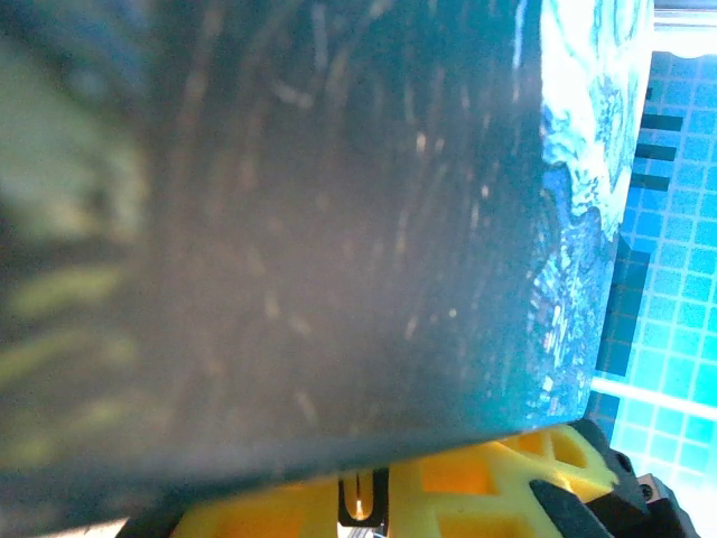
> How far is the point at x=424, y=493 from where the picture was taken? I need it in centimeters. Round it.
approx. 6 cm
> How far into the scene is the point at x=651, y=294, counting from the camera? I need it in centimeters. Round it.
approx. 59 cm
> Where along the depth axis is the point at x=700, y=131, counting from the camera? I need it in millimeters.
approx. 592 mm
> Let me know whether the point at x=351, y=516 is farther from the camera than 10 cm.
no
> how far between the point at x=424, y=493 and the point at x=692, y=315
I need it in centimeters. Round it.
approx. 68 cm
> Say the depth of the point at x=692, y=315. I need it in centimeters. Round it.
approx. 58 cm
